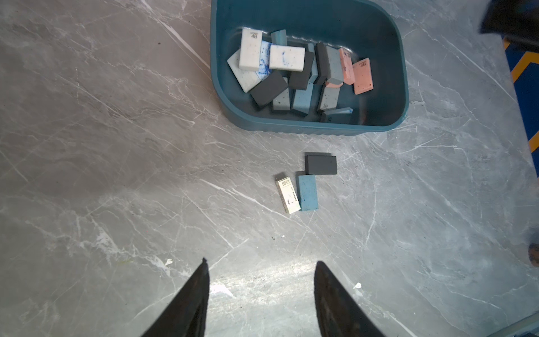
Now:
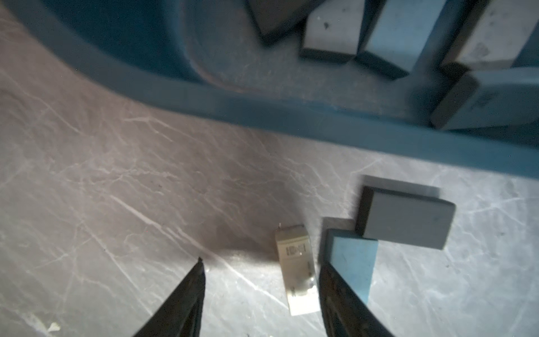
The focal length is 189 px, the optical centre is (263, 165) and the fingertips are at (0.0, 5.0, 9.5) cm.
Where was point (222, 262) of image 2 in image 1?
[255, 201]
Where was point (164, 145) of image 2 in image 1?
[223, 152]
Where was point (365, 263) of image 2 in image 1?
[312, 184]
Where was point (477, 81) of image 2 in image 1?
[325, 114]
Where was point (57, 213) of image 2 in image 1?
[172, 193]
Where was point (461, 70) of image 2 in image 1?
[321, 111]
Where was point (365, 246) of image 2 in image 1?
[310, 177]
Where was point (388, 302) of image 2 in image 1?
[327, 205]
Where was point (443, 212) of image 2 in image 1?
[332, 159]
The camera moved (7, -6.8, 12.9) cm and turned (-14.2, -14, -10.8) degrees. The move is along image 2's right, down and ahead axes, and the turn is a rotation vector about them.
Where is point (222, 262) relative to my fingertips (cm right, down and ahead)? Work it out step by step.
In image 1: (255, 201)
Lens distortion: small
Without the rotation = (255, 201) rotated by (14.2, 14, 10.8) degrees = (299, 156)
Shift in y = 156 - 262 = -106 px
Pixels from centre = 156 - 165 = -9 px
Depth = (focal length * move down - pixels from centre * move ahead) / shift = (189 * (-6.8) - (-9) * 12.9) / (-106) = (-1285.2 - (-116.1)) / (-106) = -1169.1 / (-106) = 11.0 cm
Right of the camera ≈ -2.4 cm
Down from the camera ≈ 5.3 cm
Offset = (right, down, depth) - fingertips = (-2.4, 5.3, 11.0) - (0.0, 5.0, 9.5) = (-2.4, 0.3, 1.5) cm
Would closing now pinch that exact spot? maybe
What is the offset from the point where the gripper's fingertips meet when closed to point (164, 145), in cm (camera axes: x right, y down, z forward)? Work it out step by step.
In image 1: (223, 152)
Lens distortion: small
Without the rotation = (223, 152) rotated by (14.2, 14, 10.8) degrees = (277, 101)
Shift in x = 277 - 164 = 113 px
Pixels from centre = 277 - 263 = 14 px
Depth = (focal length * move right - pixels from centre * move ahead) / shift = (189 * 7 - 14 * 12.9) / 113 = (1323 - 180.6) / 113 = 1142.4 / 113 = 10.1 cm
Right of the camera = (x - centre x) * depth / focal length = (164 - 263) * 10.1 / 189 = -5.3 cm
Down from the camera = (y - centre y) * depth / focal length = (145 - 165) * 10.1 / 189 = -1.1 cm
Offset = (right, down, depth) - fingertips = (-5.3, -1.1, 10.1) - (0.0, 5.0, 9.5) = (-5.3, -6.1, 0.6) cm
Would closing now pinch that exact spot? no
